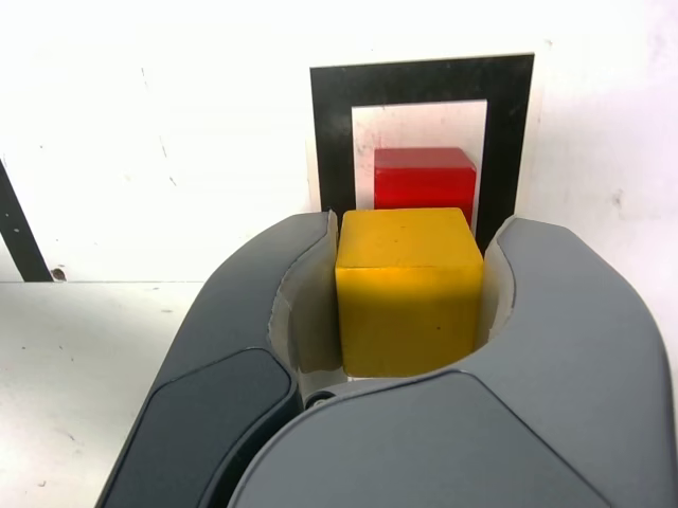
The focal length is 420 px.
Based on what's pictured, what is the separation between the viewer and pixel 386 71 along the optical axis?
0.602ft

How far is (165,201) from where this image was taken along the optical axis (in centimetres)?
22.1

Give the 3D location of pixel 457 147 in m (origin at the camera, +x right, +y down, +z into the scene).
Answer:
(0.057, -0.051, 0.195)

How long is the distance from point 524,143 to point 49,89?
230 millimetres

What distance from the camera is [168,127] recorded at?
0.666ft

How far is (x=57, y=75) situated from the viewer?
19.7 cm

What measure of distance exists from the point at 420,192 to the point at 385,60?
66 mm

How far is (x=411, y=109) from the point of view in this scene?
0.190 metres

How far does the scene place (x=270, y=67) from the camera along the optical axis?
0.187 meters

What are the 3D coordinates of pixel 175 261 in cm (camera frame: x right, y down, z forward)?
(-9.2, 0.4, 23.7)

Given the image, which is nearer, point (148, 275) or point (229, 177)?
point (229, 177)

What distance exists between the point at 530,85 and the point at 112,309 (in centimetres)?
26.1

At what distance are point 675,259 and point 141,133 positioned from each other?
279mm

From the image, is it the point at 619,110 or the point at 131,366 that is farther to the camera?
the point at 131,366

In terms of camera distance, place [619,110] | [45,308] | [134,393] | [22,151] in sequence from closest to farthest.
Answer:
[619,110]
[22,151]
[45,308]
[134,393]

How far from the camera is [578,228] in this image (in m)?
0.208

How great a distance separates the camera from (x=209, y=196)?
0.713 feet

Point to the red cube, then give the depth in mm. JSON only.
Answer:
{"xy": [424, 178], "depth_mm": 158}
